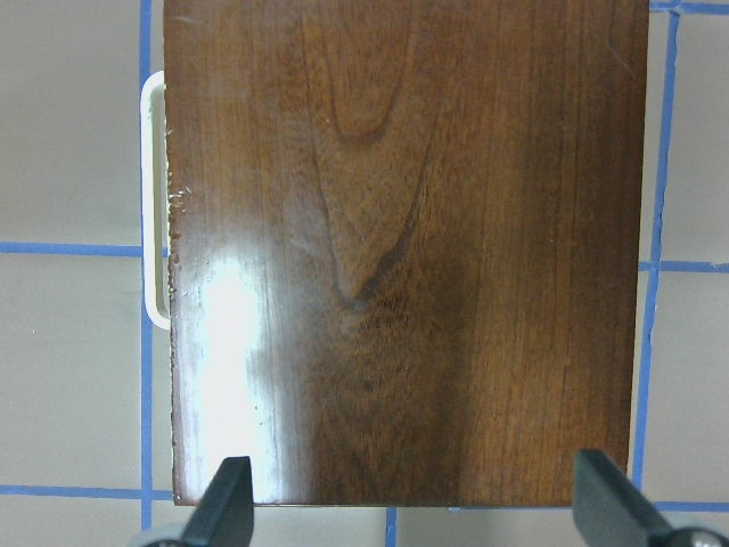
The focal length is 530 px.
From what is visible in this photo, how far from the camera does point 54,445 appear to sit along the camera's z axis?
521 millimetres

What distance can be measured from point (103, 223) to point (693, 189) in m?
0.565

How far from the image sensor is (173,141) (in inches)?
11.36

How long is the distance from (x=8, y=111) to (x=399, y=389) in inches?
18.16

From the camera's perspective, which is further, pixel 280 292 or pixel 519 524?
pixel 519 524

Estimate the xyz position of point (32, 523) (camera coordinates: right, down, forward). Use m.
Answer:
(-0.337, 0.249, 0.528)

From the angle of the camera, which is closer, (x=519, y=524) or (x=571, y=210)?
(x=571, y=210)

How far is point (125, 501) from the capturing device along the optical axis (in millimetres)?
526

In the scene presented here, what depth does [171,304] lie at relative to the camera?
29.7 centimetres

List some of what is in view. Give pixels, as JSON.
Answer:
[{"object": "handle", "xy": [148, 205]}]

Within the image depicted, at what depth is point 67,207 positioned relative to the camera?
50.2 centimetres

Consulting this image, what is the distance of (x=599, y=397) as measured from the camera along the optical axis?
0.995 ft

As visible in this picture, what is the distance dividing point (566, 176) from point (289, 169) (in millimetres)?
153

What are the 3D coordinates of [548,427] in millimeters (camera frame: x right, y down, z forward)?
(104, 88, 305)

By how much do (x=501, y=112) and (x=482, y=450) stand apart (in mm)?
192

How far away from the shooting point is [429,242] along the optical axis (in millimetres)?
295

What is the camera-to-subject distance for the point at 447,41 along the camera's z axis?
28.7 cm
